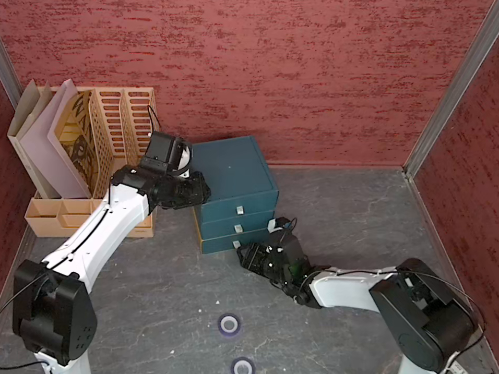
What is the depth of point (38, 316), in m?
0.500
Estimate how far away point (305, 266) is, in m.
0.776
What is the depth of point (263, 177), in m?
0.904
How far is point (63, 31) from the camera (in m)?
0.921
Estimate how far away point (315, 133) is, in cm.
117.2
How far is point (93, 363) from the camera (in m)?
0.844
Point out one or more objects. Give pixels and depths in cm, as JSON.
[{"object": "lilac folder", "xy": [34, 139], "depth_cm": 90.1}, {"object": "beige cardboard folder", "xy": [33, 100], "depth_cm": 97.5}, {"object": "yellow illustrated book", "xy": [71, 134], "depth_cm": 98.7}]
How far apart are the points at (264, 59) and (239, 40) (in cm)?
8.4
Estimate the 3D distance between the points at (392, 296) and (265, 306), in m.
0.459
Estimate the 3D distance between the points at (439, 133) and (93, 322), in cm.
110.1
